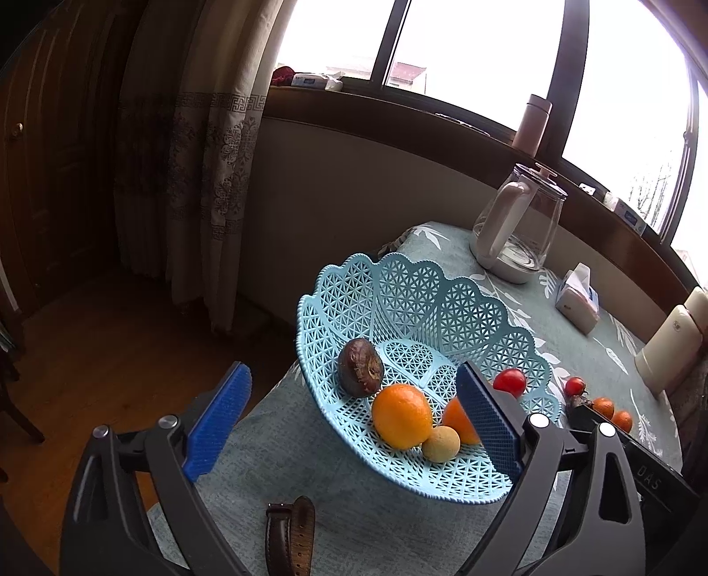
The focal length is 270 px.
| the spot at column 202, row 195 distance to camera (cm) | 76.2 |
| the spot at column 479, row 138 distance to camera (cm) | 51.0 |
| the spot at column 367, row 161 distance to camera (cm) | 65.4 |
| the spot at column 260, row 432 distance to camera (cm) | 15.2 |
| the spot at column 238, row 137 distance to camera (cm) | 63.3 |
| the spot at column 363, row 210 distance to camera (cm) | 72.1 |
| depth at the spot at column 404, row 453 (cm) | 15.2 |
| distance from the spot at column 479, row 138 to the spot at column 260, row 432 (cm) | 67.4 |
